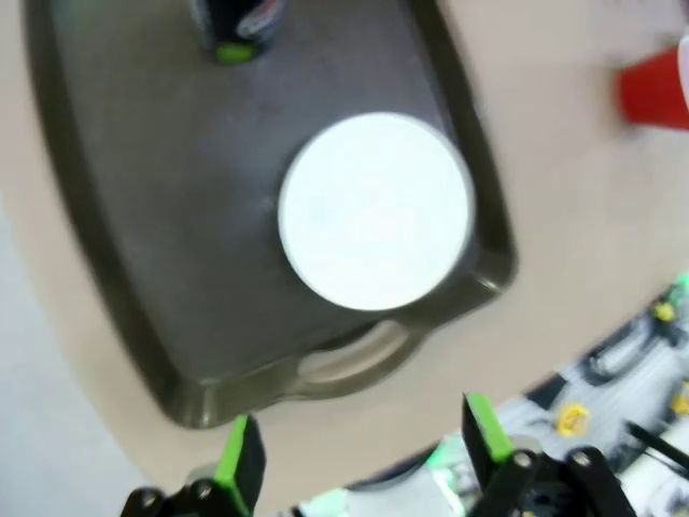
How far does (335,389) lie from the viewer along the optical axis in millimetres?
296

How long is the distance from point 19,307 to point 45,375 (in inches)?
2.23

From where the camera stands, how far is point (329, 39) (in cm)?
23.7

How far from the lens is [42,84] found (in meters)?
0.189

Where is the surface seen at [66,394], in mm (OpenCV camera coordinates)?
(-211, 100, 244)

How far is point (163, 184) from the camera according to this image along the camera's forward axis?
0.226 meters

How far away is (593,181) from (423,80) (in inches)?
7.96

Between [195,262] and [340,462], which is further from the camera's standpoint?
[340,462]

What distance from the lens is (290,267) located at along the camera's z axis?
10.54 inches

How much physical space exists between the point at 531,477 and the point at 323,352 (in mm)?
214

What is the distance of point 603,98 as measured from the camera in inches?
11.69

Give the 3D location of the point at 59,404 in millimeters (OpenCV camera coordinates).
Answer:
(-220, 109, 243)

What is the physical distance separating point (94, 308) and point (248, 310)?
0.111 meters

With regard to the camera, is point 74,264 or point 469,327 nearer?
point 74,264

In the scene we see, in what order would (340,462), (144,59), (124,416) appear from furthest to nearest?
(340,462)
(124,416)
(144,59)

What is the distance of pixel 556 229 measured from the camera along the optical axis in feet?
1.064

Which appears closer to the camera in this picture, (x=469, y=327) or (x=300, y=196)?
(x=300, y=196)

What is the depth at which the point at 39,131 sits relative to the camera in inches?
7.86

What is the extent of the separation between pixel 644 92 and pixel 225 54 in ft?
1.185

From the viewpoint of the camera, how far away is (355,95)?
0.834 ft

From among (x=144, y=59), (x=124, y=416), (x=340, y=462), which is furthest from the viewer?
(x=340, y=462)

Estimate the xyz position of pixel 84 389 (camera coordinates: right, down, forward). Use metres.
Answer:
(-0.191, 0.093, 0.244)

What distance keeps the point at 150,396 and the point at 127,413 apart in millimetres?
26
